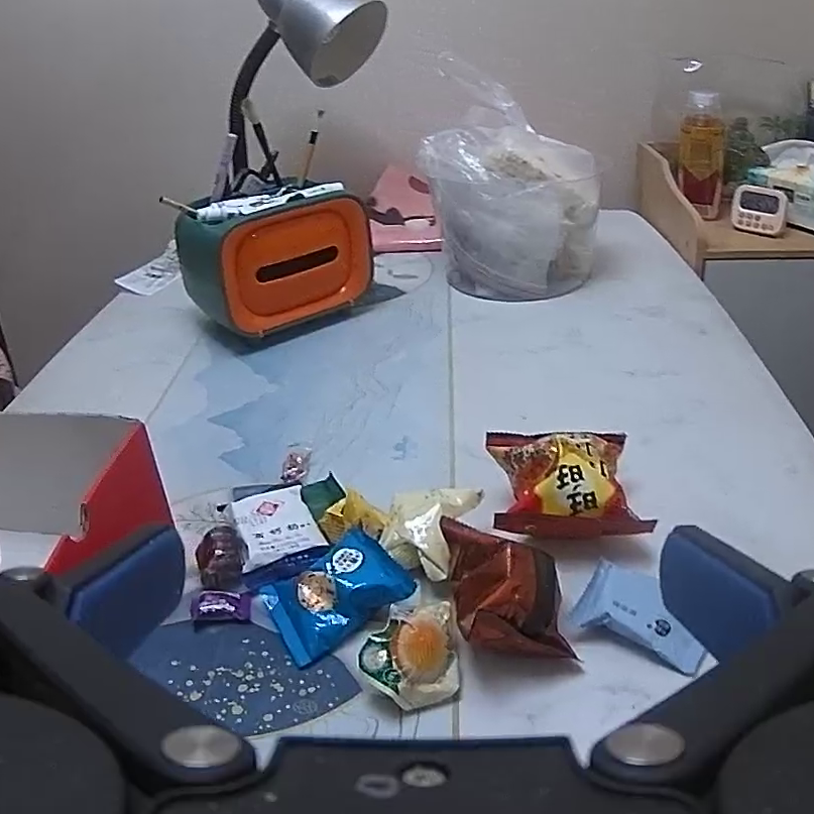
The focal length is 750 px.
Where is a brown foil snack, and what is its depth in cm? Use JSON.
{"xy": [505, 585], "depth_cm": 38.4}
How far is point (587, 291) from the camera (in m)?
0.884
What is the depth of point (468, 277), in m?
0.898
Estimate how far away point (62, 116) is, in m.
1.182
